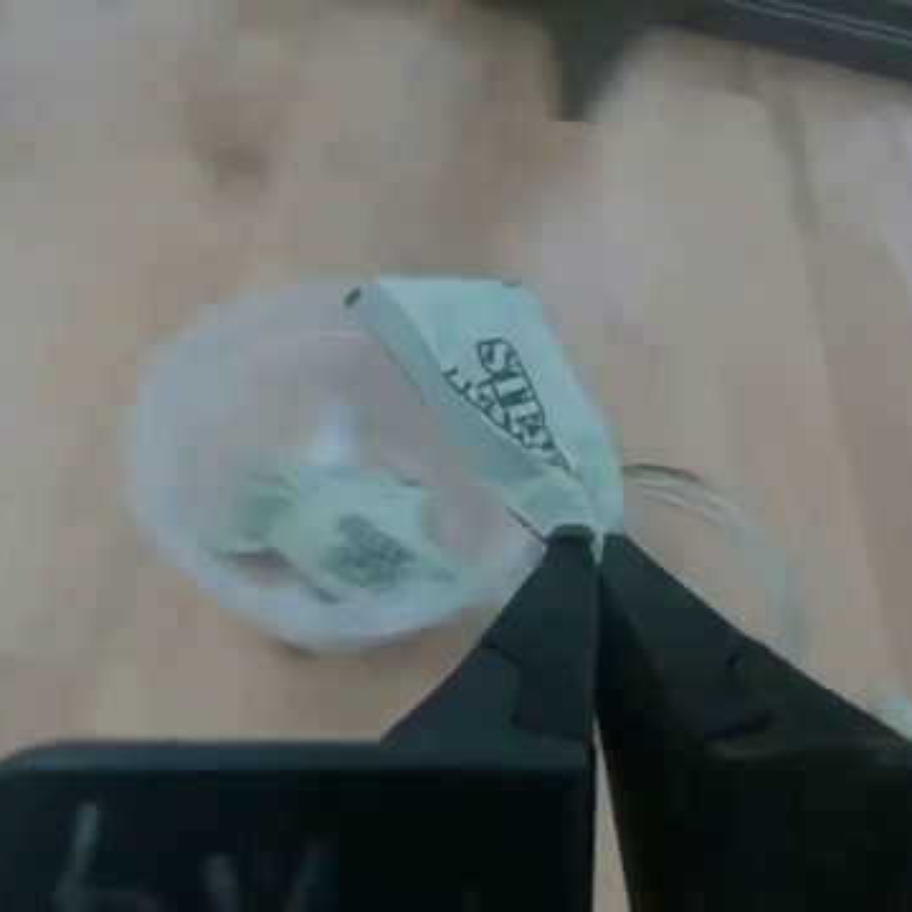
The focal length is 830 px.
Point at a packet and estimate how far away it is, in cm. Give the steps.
Position in the image: (482, 393)
Edge pixels: (420, 277), (619, 524)
Size in pixels = √((619 - 420)² + (524 - 277)²) = 317 px
Actual size ≈ 4.5 cm
Distance from the camera = focal length · actual size / size in pixels = 830 · 4.5 / 317 = 11.8 cm
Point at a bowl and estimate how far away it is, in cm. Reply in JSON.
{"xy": [173, 434], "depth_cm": 20.4}
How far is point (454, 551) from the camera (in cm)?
24.2
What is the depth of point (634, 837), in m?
0.079
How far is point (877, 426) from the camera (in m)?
0.320
